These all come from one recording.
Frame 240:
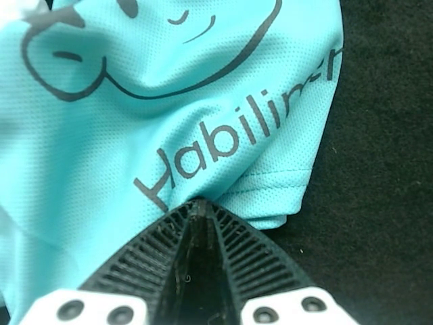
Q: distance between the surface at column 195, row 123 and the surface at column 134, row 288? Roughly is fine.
72 mm
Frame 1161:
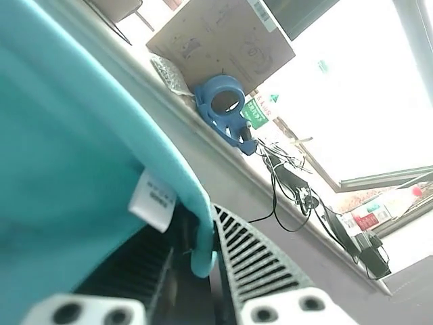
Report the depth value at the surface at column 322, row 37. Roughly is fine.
1111 mm
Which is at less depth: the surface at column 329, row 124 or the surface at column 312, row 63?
The surface at column 312, row 63
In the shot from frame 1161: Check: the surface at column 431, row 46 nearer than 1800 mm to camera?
Yes
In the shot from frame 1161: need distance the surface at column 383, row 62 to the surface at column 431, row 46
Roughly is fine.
154 mm
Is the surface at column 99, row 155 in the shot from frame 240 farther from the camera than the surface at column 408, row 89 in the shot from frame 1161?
No
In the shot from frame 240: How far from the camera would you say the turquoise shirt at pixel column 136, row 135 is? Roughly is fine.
137 mm
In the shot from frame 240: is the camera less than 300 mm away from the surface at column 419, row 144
Yes
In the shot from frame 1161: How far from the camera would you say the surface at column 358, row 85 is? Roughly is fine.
1223 mm
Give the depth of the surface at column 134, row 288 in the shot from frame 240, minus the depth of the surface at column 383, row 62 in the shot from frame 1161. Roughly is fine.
-1068 mm
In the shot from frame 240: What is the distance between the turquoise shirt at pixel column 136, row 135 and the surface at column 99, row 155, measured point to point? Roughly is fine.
18 mm
